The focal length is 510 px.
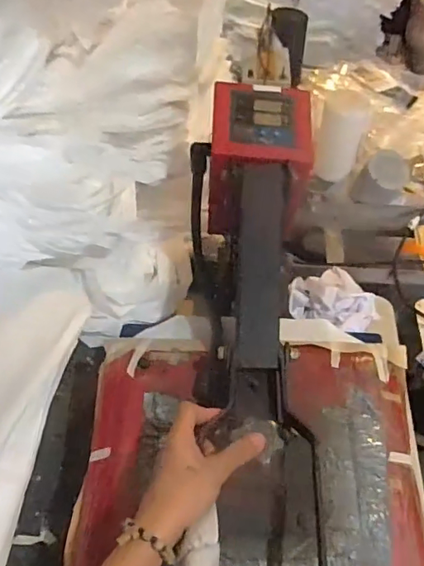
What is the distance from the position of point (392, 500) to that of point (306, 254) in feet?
3.281

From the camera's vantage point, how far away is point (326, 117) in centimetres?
109.5

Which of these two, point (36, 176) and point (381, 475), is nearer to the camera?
point (381, 475)

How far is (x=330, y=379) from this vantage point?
0.613m

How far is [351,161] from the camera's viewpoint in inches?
43.78

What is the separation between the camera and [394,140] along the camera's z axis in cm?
118.2

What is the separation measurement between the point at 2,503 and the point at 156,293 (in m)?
0.395

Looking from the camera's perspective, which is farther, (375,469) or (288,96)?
(288,96)

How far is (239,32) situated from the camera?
1862 mm

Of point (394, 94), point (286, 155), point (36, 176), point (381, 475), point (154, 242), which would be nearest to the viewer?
point (381, 475)

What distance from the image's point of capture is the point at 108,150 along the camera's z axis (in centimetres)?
80.3

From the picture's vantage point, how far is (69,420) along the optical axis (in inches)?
29.86

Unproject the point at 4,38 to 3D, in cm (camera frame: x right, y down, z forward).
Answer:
(-26.5, -30.9, 74.4)

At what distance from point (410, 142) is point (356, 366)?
73.8 cm

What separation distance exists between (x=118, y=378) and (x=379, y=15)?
5.791ft

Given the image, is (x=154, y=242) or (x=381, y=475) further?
(x=154, y=242)

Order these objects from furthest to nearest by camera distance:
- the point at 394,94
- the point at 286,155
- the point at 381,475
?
the point at 394,94, the point at 286,155, the point at 381,475

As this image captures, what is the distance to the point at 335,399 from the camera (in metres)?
0.593

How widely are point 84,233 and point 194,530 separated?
0.495 meters

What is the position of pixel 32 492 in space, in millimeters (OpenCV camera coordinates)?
(-246, 296, 690)

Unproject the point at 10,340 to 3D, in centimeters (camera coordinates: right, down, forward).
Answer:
(-26.9, 8.5, 70.7)

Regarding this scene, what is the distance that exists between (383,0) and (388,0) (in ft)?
0.080

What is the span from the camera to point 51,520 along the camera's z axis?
67.0cm
